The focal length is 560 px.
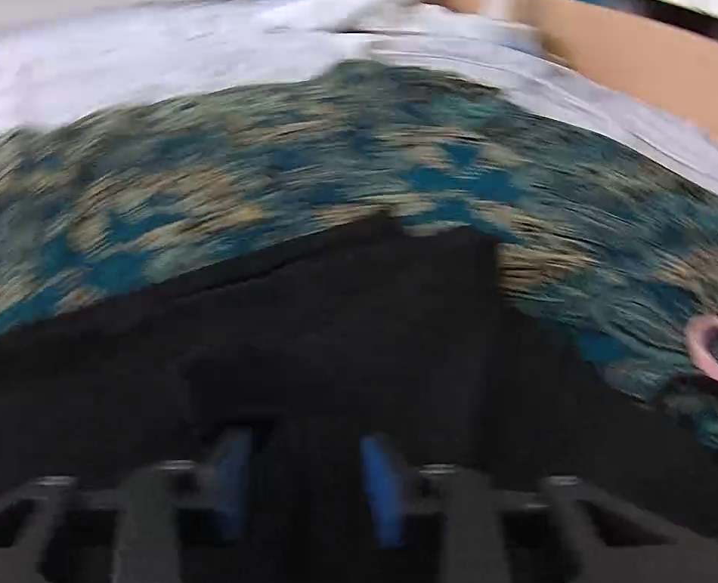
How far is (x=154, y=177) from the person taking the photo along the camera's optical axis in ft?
1.16

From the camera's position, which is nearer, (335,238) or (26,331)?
(26,331)

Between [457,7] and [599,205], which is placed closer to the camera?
[599,205]

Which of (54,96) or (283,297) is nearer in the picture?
(283,297)

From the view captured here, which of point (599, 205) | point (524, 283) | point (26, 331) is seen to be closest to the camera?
point (26, 331)

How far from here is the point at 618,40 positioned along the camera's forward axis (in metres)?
0.66

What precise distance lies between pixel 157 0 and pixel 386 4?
2.910 feet

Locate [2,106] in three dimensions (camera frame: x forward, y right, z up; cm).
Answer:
(54.6, -41.7, 22.5)

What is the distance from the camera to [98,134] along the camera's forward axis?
0.43 meters

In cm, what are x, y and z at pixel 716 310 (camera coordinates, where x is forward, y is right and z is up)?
(23.2, 17.2, -0.8)

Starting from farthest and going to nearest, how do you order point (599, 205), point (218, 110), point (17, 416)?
1. point (218, 110)
2. point (599, 205)
3. point (17, 416)

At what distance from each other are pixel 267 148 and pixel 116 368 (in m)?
0.24

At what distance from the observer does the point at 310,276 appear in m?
0.24

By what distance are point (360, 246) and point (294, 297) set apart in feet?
0.18

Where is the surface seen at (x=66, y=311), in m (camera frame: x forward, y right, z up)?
(0.228, -0.130, -0.008)

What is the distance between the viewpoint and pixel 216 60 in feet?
2.21

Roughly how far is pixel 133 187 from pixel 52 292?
0.394ft

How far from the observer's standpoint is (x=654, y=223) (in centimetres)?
30.5

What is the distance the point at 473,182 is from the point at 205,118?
25.0 centimetres

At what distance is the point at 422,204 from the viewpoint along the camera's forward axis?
314 millimetres

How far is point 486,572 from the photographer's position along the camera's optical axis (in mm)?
62

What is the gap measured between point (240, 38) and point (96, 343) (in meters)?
0.71

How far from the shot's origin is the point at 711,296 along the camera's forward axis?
240 millimetres
